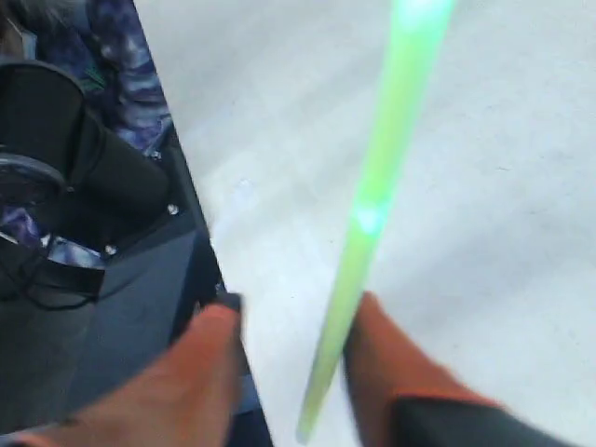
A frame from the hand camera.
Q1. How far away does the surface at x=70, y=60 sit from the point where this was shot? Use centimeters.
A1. 71.6 cm

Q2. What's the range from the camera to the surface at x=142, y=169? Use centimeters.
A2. 39.8 cm

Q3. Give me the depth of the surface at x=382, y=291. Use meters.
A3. 0.325 m

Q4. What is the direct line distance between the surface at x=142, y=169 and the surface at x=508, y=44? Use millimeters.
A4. 318 mm

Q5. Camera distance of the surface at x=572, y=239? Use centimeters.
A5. 28.9 cm

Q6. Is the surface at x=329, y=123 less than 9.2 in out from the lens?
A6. No

